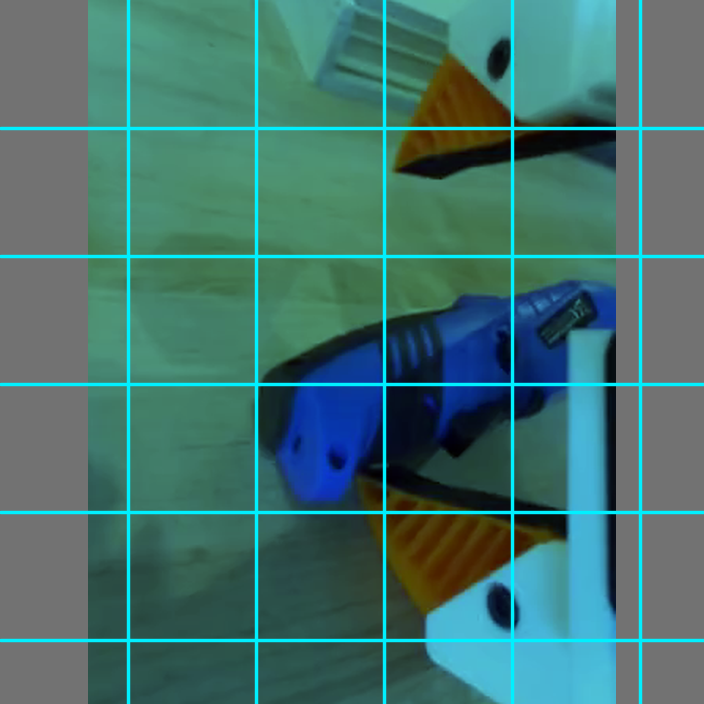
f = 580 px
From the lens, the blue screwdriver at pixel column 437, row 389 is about 7.4in away.
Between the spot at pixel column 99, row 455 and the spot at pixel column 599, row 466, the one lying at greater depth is the spot at pixel column 99, row 455.
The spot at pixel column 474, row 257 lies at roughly 12.5in from the camera.
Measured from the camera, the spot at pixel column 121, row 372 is 7.0in away.
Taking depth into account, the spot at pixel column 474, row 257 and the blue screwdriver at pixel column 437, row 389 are 5.9in apart.
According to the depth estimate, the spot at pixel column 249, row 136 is 11.4in from the camera.
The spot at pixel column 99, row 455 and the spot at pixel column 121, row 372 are 1.1in apart.
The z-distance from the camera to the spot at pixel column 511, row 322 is 8.4in.
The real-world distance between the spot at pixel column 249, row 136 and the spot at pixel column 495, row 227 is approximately 6.1in.
